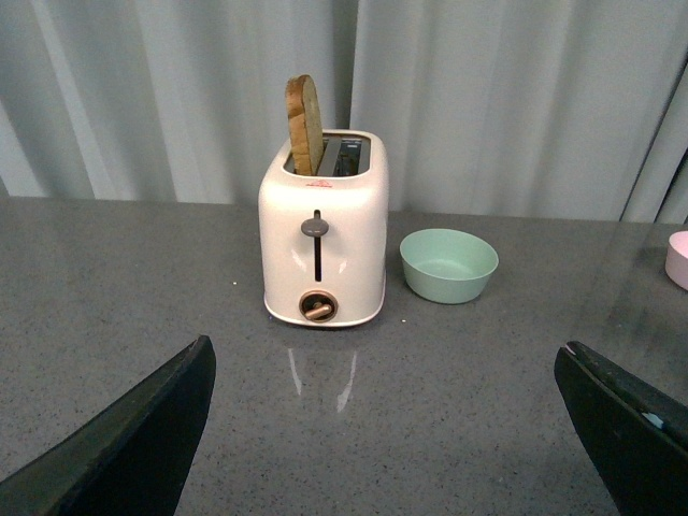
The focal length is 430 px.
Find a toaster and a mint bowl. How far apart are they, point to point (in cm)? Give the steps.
Toaster: at (324, 220), depth ≈ 37.8 cm
Mint bowl: at (449, 263), depth ≈ 58.3 cm
Offset in the image plane ≈ 16.6 cm
Depth offset = 58.3 − 37.8 = 20.5 cm
Distance = √(offset in the image plane² + depth offset²) = √(16.6² + 20.5²) = 26.4 cm
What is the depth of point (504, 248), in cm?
64.2
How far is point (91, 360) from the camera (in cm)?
42.7
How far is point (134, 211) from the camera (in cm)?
72.6
